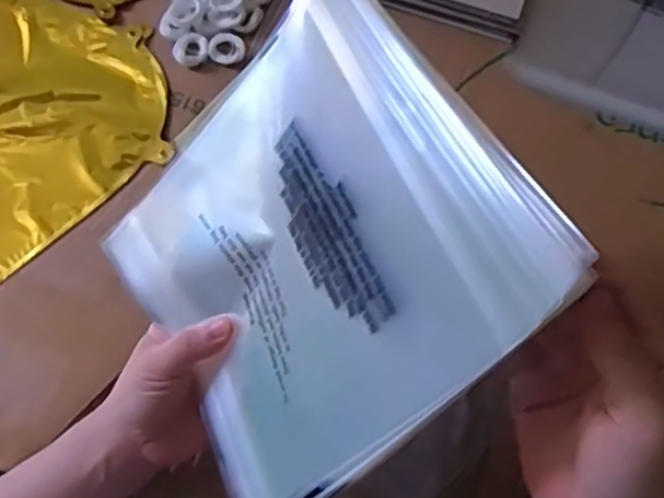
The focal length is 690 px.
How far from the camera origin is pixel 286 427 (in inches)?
13.07

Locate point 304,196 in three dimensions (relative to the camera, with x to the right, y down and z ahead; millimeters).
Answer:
(-14, -26, 339)

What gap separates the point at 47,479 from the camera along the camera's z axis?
1.295 feet

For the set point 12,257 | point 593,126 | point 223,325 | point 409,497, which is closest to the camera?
point 223,325

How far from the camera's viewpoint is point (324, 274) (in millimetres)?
324

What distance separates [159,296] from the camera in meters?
0.400

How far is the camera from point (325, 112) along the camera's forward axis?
1.081 ft

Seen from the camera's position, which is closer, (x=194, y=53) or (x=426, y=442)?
(x=426, y=442)

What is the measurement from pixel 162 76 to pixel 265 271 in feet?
0.801

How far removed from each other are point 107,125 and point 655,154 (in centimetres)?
40.3

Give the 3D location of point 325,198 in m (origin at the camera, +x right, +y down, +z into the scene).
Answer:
(-0.003, -0.024, 0.328)

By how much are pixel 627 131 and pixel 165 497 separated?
16.50 inches

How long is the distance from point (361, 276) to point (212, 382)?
12.4 centimetres

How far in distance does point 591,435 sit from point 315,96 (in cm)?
19.3

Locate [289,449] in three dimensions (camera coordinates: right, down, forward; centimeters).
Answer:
(-2.1, 9.6, 32.8)

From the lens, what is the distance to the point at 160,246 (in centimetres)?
40.1

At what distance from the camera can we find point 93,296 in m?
0.470

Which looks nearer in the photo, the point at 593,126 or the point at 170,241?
the point at 170,241

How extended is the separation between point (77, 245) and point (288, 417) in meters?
0.235

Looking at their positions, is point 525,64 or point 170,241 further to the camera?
point 525,64

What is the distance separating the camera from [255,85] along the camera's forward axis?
36.3 centimetres

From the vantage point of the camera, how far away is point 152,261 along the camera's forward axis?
403 mm

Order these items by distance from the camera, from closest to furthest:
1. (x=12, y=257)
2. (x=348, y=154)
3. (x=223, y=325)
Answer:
(x=348, y=154) → (x=223, y=325) → (x=12, y=257)
